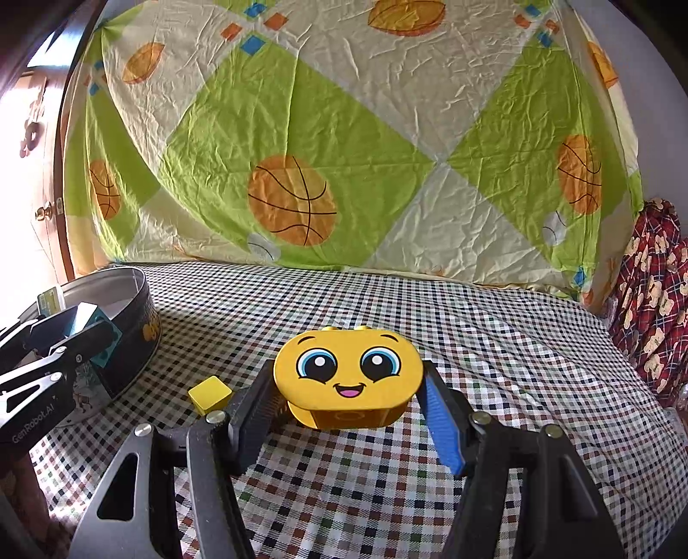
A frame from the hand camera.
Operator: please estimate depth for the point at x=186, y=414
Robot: 17.7 cm
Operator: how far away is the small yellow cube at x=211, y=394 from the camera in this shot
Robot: 17.4 cm
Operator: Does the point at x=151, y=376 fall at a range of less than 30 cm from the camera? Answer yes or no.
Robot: yes
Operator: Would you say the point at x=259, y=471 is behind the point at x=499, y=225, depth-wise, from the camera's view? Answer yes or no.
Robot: no
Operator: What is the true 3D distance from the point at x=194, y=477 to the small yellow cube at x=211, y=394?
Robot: 14.9 cm
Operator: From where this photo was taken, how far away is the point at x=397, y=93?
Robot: 31.6 cm
